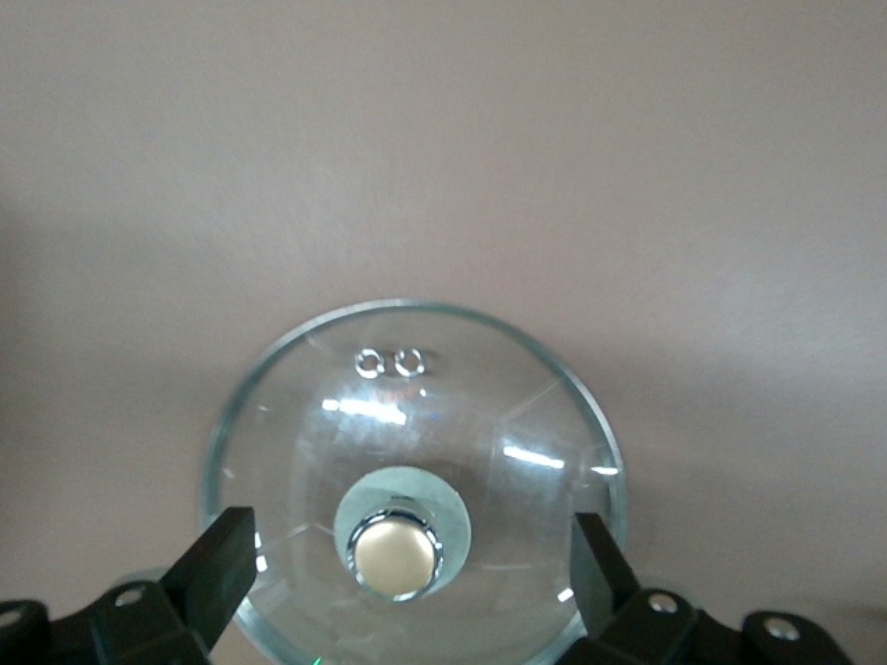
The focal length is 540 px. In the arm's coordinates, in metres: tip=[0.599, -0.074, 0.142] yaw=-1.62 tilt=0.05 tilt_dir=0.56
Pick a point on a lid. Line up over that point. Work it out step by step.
Lid: pixel (413, 450)
Spot straight below the gripper: (437, 436)
Gap right in the image ≈ -0.014 m
Gap up in the image ≈ -0.009 m
Image right, in the arm's axes = (cos(yaw), sin(yaw)) = (cos(-1.62), sin(-1.62)) = (-0.049, -0.999)
Image up, in the arm's axes = (-sin(yaw), cos(yaw)) = (0.999, -0.049)
Move = gap right × image right + gap up × image up = -0.014 × (-0.049, -0.999) + (-0.009) × (0.999, -0.049) = (-0.008, 0.014) m
Target = tip + move = (0.599, -0.074) + (-0.008, 0.014) = (0.591, -0.060) m
Distance to move = √((-0.008)² + 0.014²) = 0.016 m
Already lined up (within 0.02 m)? 0.016 < 0.02, so yes
